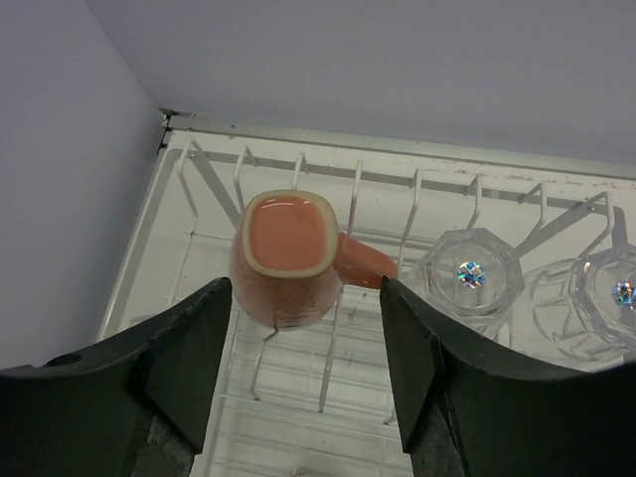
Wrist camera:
Q: i need the depth for the salmon-pink mug at pixel (288, 238)
[A] 50 millimeters
[B] 75 millimeters
[C] 114 millimeters
[D] 173 millimeters
A: D
Q: From this vantage point, how far off is the surface at (316, 215)?
[A] 61 millimeters
[B] 87 millimeters
[C] 177 millimeters
[D] 124 millimeters
A: C
Q: So which is further, the surface at (433, 292) or the surface at (18, 265)?
[A] the surface at (433, 292)
[B] the surface at (18, 265)
A: B
Q: I'd like the distance from the camera to the surface at (352, 248).
[A] 74 millimeters
[B] 120 millimeters
[C] 194 millimeters
A: C
Q: Please report the distance between the lens and the surface at (4, 151).
[A] 788 millimeters
[B] 1706 millimeters
[C] 3694 millimeters
[D] 364 millimeters
A: D
Q: What is the distance between the camera and the surface at (292, 72)?
[A] 940 millimeters
[B] 484 millimeters
A: B
Q: what depth is the surface at (275, 362) at
[A] 461 millimeters
[B] 244 millimeters
A: A
